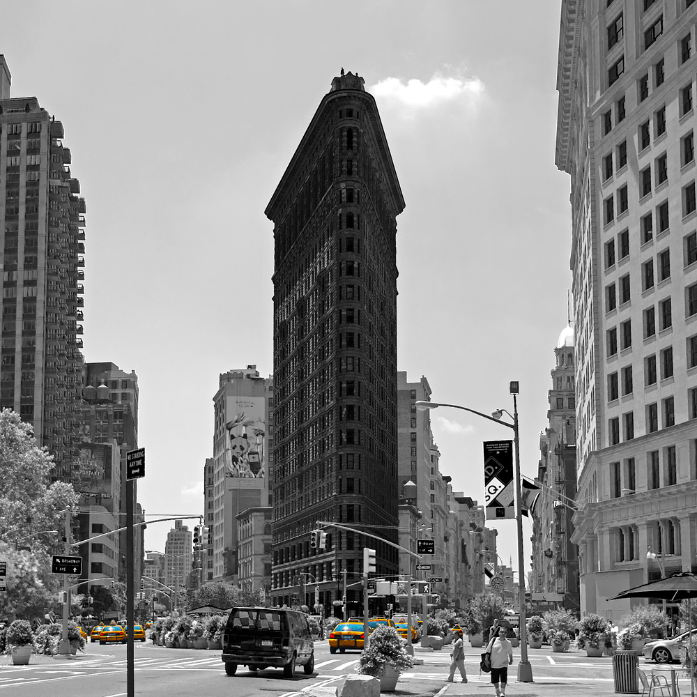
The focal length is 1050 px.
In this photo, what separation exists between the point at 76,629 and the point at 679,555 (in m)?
35.3

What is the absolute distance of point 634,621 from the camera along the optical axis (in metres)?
53.5

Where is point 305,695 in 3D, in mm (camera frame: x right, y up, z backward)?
(-1074, -8685, -26297)

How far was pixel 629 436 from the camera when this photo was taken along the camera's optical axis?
70750 mm

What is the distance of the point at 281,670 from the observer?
38.9m

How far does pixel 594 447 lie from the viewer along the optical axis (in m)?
78.2

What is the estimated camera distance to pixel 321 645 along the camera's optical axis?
236 ft

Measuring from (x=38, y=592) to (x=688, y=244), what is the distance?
155 feet

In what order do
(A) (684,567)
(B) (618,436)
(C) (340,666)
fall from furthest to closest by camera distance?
1. (B) (618,436)
2. (A) (684,567)
3. (C) (340,666)

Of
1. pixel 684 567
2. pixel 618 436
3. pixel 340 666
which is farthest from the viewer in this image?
pixel 618 436

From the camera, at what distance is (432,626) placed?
7588 centimetres

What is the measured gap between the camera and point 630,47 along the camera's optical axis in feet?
241

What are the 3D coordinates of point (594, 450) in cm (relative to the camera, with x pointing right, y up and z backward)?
(1765, -734, -7544)

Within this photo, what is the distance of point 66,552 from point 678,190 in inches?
1679

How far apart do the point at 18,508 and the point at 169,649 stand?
51.4 feet

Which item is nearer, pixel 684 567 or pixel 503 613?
pixel 684 567

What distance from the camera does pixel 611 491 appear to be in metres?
72.1

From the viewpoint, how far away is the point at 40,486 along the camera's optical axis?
77438 mm

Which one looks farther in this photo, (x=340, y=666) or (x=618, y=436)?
(x=618, y=436)

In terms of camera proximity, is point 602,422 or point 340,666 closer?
point 340,666

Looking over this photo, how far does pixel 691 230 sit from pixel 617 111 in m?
15.2

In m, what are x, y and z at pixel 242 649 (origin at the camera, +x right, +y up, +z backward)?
(-3.48, -9.87, -34.38)

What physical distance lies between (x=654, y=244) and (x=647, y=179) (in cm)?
514
